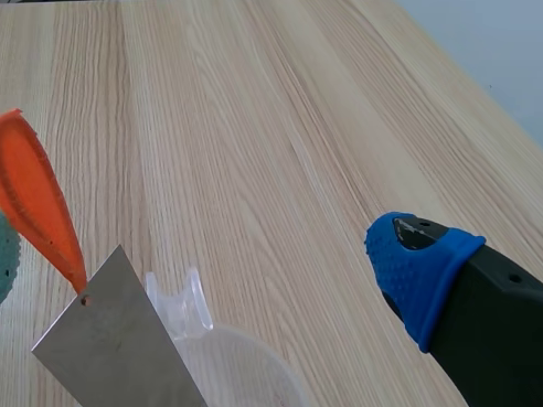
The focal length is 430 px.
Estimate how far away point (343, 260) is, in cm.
32.5
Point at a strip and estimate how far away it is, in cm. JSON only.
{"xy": [128, 383], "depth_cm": 16.5}
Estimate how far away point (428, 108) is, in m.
0.460
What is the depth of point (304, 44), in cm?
53.0
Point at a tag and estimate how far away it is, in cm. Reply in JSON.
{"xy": [24, 190], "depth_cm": 9.8}
